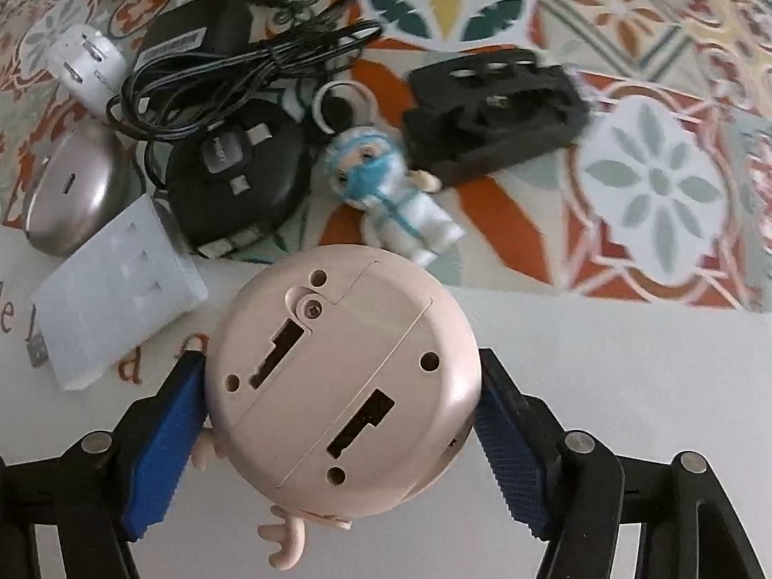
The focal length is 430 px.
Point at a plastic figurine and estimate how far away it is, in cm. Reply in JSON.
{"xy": [367, 172], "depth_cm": 12.9}
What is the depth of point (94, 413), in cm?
15.2
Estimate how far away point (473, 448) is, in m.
0.12
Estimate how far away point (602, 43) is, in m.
0.16
